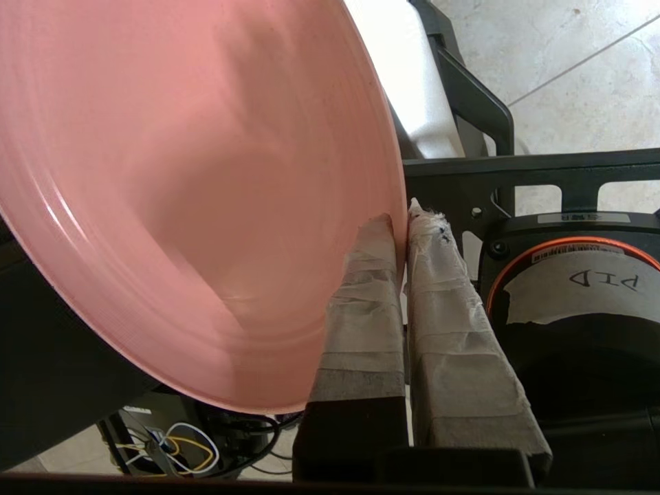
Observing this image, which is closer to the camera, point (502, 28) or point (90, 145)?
point (90, 145)

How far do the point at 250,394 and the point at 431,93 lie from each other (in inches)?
12.85

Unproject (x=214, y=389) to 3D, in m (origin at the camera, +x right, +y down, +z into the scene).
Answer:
(-0.050, 0.063, 0.200)

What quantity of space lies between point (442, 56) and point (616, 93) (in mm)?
311

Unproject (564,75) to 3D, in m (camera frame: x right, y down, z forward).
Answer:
(0.311, -0.229, 0.559)

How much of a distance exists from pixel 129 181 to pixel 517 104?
1.822ft

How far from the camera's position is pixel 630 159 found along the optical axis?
0.198 m

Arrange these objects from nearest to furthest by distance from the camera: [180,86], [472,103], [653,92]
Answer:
1. [180,86]
2. [472,103]
3. [653,92]

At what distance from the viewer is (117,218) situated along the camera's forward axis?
217mm

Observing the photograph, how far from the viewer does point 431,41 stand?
15.70 inches

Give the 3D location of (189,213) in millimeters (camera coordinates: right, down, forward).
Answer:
(-66, -16, 214)

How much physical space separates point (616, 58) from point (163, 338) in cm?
61.1

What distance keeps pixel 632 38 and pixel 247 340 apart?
1.945ft

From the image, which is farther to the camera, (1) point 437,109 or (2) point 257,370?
(1) point 437,109

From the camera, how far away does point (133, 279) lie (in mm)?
222

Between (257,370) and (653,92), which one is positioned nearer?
(257,370)

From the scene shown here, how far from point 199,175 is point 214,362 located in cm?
8.6

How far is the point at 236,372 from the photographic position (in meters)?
0.203

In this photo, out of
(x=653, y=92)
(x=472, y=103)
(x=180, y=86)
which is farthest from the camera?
(x=653, y=92)

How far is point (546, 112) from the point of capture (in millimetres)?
590

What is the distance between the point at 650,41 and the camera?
0.505 metres

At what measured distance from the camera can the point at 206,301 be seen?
22.0cm

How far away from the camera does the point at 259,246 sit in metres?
0.206
